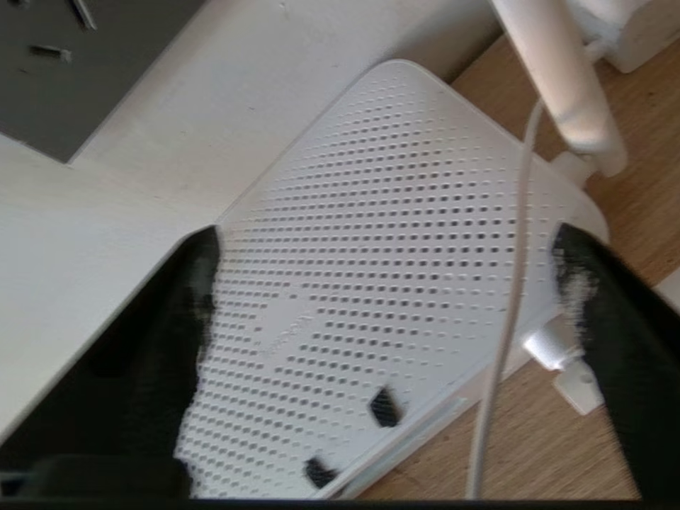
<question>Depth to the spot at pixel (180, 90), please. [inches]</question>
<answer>In camera coordinates, the spot at pixel (180, 90) has a depth of 6.9 in.</answer>
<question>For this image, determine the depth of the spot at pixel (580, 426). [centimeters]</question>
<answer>From the viewpoint of this photo, the spot at pixel (580, 426) is 13.9 cm away.</answer>
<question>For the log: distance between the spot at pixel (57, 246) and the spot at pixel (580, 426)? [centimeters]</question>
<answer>The distance from the spot at pixel (57, 246) to the spot at pixel (580, 426) is 20.4 cm.</answer>
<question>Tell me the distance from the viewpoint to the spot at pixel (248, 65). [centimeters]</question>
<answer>The z-distance from the camera to the spot at pixel (248, 65) is 18.2 cm.</answer>
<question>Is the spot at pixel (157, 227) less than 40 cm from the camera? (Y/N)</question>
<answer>Y</answer>
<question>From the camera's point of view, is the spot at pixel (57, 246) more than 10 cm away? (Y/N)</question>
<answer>Y</answer>
